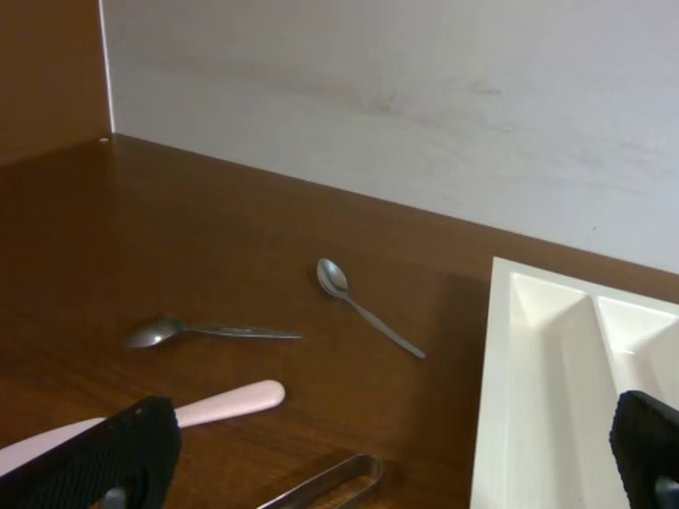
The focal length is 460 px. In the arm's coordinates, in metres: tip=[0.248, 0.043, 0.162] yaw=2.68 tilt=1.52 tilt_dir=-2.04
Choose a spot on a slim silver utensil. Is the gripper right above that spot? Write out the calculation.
Slim silver utensil: pixel (333, 280)
Going straight down, the gripper lands: below the picture
Offset right in the picture ≈ -0.032 m
Offset up in the picture ≈ 0.305 m
Picture right, in the arm's axes = (cos(yaw), sin(yaw)) = (cos(2.68), sin(2.68)) = (-0.895, 0.445)
Picture up, in the arm's axes = (-sin(yaw), cos(yaw)) = (-0.445, -0.895)
Move = offset right × picture right + offset up × picture up = -0.032 × (-0.895, 0.445) + 0.305 × (-0.445, -0.895) = (-0.107, -0.287) m
Goal = tip + move = (0.248, 0.043) + (-0.107, -0.287) = (0.141, -0.244) m
Length of the move = √((-0.107)² + (-0.287)²) = 0.306 m
Lined up (within 0.02 m)? 0.306 ≥ 0.02, so no
